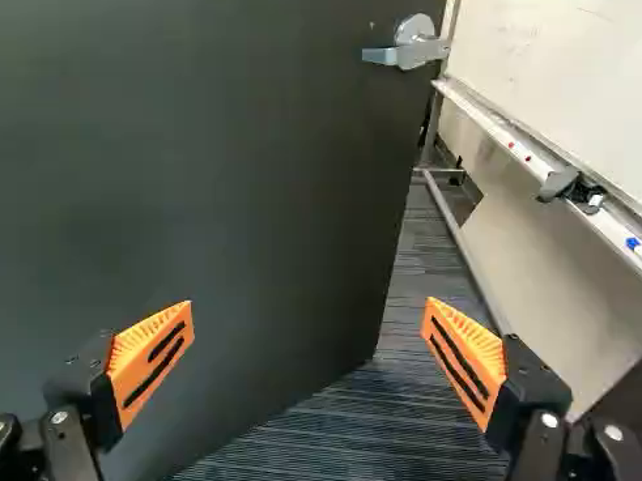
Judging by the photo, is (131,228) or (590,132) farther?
(590,132)

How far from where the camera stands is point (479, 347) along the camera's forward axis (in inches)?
5.49

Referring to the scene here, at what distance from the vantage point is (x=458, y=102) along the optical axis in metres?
1.48

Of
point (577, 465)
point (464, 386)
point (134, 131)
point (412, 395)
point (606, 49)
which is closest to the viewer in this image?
point (577, 465)

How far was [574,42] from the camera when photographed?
2.822 ft

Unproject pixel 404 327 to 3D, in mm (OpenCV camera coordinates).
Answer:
(330, 347, 1274)

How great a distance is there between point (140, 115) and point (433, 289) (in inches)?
53.03

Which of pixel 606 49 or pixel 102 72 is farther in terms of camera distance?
pixel 606 49

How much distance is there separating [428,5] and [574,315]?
94.1 cm

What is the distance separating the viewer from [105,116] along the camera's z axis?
37.1cm

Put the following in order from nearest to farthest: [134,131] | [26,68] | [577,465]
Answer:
1. [577,465]
2. [26,68]
3. [134,131]

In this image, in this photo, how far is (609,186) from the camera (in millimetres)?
751

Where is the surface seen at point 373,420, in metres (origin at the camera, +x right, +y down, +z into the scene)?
(0.161, 0.566, 0.995)

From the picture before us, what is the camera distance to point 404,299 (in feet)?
4.56

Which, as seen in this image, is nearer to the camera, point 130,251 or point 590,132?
point 130,251

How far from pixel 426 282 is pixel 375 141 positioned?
3.292 feet

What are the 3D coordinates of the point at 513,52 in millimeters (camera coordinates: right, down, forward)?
(688, -677, 1156)

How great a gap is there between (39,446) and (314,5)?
530mm

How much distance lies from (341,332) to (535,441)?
0.89 metres

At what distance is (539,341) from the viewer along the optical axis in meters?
1.09

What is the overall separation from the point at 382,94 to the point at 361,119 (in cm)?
5.8

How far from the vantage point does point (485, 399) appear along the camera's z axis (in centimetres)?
12.7

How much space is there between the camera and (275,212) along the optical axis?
58.8 cm
